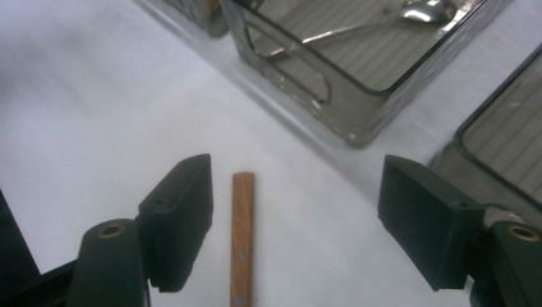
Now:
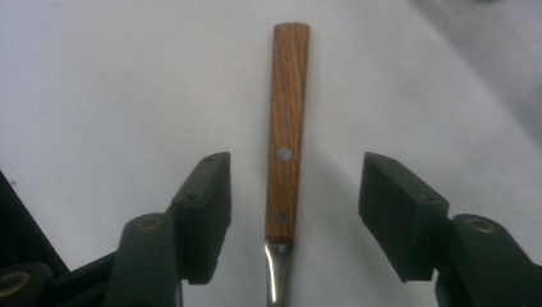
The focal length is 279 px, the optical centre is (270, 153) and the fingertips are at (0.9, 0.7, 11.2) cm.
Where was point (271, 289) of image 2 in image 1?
out of view
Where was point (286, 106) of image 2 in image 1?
[240, 225]
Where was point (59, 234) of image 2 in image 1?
out of view
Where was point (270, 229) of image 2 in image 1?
out of view
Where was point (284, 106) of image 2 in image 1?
[239, 225]
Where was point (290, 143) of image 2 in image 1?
[243, 249]
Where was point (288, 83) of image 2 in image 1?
[241, 210]
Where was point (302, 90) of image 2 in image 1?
[250, 213]
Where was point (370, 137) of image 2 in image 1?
[297, 239]
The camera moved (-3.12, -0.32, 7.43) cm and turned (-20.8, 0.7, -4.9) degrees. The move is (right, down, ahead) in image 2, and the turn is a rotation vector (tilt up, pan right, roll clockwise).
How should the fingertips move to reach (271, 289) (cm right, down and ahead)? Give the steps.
Same point in image 1: out of view, so can't triangulate
Depth ≈ 12.3 cm
Right of the camera = (x − centre x) × depth / focal length = (271 − 270) × 12.3 / 279 = 0.0 cm
Down from the camera = (y − centre y) × depth / focal length = (289 − 153) × 12.3 / 279 = 6.0 cm
Offset = (right, down, depth) − fingertips = (0.0, 6.0, 12.3) − (0.9, 0.7, 11.2) = (-0.9, 5.3, 1.1) cm
If I closed now, would that point be between the fingertips? no
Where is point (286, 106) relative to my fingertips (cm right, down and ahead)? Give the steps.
Same point in image 1: (240, 225)
Lens distortion: small
Corrected for the turn = (240, 225) rotated by (20.8, -0.7, 4.9) degrees = (236, 119)
Disparity in x = 236 − 286 = -50 px
Pixels from centre = 236 − 270 = -34 px
Depth = (focal length × move right − pixels from centre × move ahead) / disparity = (279 × (-3.12) − (-34) × 7.43) / (-50) = (-870.48 − (-252.62)) / (-50) = -617.86 / (-50) = 12.4 cm
Right of the camera = (x − centre x) × depth / focal length = (286 − 270) × 12.4 / 279 = 0.7 cm
Down from the camera = (y − centre y) × depth / focal length = (106 − 153) × 12.4 / 279 = -2.1 cm
Offset = (right, down, depth) − fingertips = (0.7, -2.1, 12.4) − (0.9, 0.7, 11.2) = (-0.2, -2.8, 1.2) cm
If I closed now, would that point be between the fingertips? no
